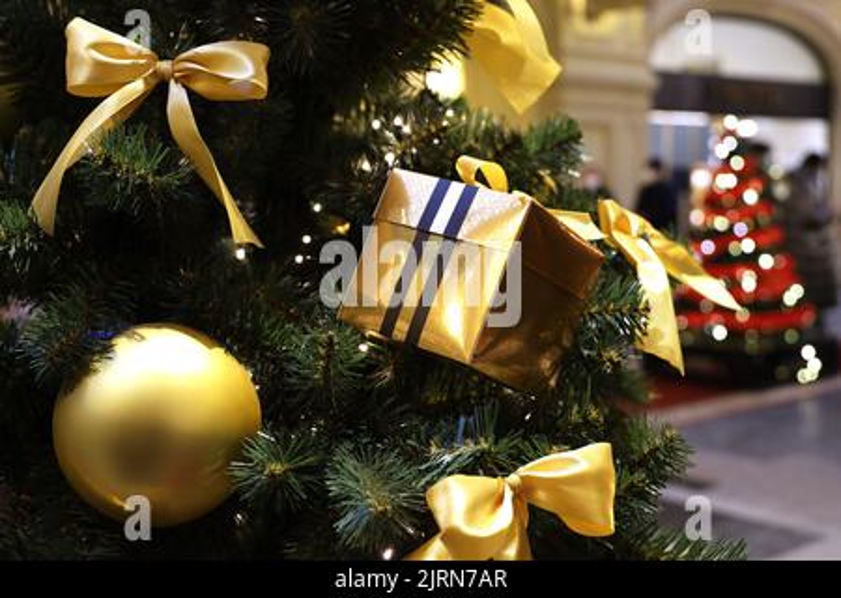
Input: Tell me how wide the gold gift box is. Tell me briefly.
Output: Just about 8.8 cm.
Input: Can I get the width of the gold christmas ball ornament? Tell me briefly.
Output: It's about 10.0 cm across.
